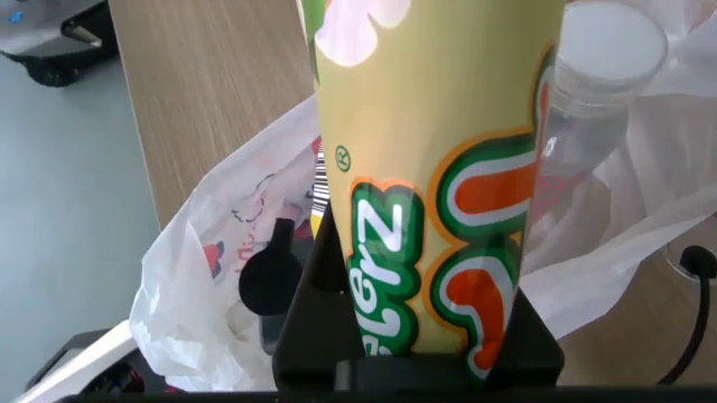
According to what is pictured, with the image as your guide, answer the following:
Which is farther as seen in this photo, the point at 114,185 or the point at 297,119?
the point at 114,185

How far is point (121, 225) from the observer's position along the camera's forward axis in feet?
4.023

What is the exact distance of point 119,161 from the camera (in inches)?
51.94

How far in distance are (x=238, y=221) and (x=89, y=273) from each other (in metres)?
1.201

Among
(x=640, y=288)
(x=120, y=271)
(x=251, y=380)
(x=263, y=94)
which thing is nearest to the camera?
(x=251, y=380)

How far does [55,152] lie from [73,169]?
0.382 feet

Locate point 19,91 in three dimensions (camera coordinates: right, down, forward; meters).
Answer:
(-1.364, -0.436, 1.465)

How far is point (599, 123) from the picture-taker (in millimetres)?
151

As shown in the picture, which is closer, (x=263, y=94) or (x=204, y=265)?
(x=204, y=265)

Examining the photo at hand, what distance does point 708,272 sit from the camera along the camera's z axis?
279 mm

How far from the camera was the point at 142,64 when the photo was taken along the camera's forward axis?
1.367ft

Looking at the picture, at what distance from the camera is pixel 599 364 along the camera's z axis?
0.268m

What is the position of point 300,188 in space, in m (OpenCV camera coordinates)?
(-0.048, -0.009, 0.312)

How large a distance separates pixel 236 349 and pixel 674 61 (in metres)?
0.261

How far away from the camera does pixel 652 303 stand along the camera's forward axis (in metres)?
0.278

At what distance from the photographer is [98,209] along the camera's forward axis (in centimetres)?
125.4

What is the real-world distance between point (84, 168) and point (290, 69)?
1.314 m
